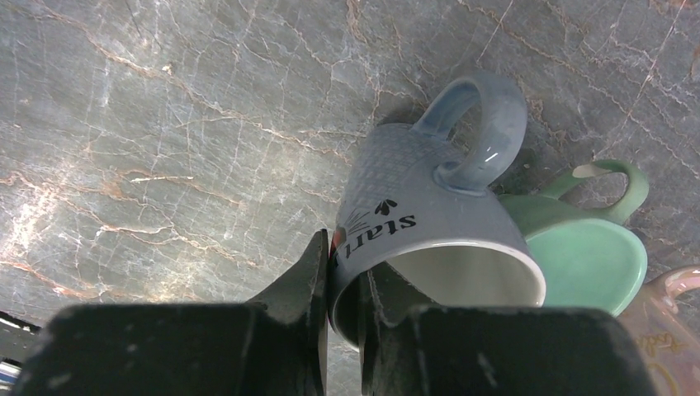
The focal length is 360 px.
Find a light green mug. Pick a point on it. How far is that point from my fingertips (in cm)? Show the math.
Where the fingertips would meet: at (344, 239), depth ≈ 15.0 cm
Light green mug: at (589, 253), depth ≈ 18.3 cm
Forward = object depth − fingertip depth = 18.3 − 15.0 = 3.3 cm
Right of the fingertips ≈ 12.7 cm
Down from the fingertips ≈ 1.1 cm
Total distance = √(forward² + right² + down²) = √(3.3² + 12.7² + 1.1²) = 13.2 cm
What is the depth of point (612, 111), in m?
0.18
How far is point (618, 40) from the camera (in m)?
0.17
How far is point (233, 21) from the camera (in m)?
0.15
